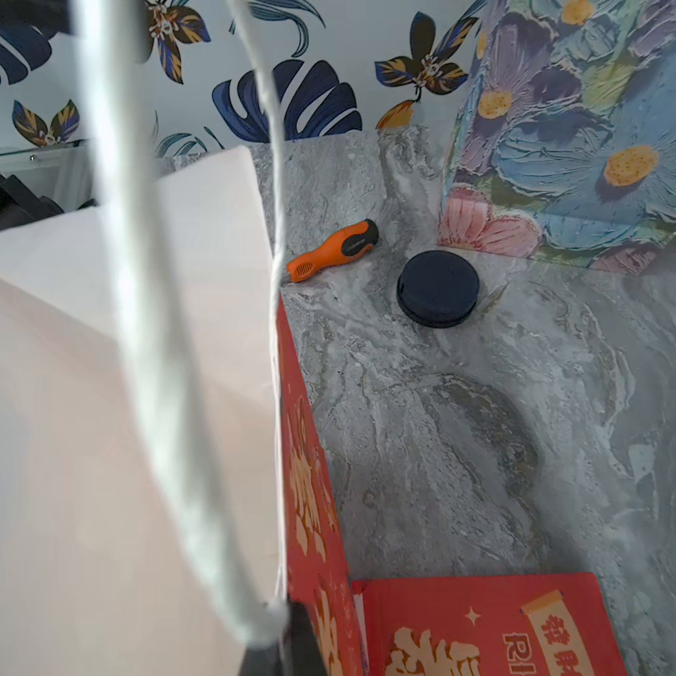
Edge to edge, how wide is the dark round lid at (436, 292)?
~7.9 cm.
